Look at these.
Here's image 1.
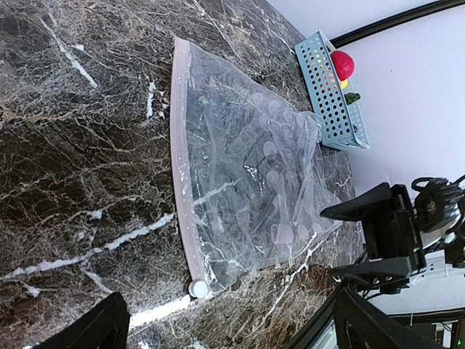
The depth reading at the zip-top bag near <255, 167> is 314 mm.
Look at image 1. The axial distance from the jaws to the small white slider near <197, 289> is 79 mm.
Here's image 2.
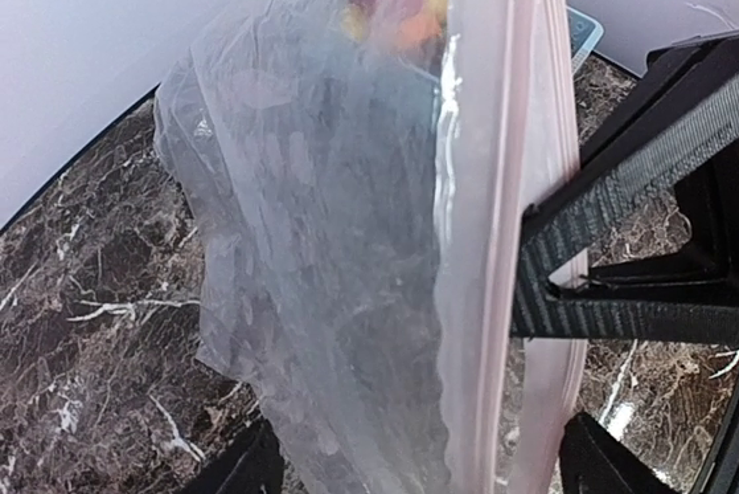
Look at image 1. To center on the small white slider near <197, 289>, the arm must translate left.
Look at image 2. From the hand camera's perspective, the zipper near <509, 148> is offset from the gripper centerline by 65 mm up.
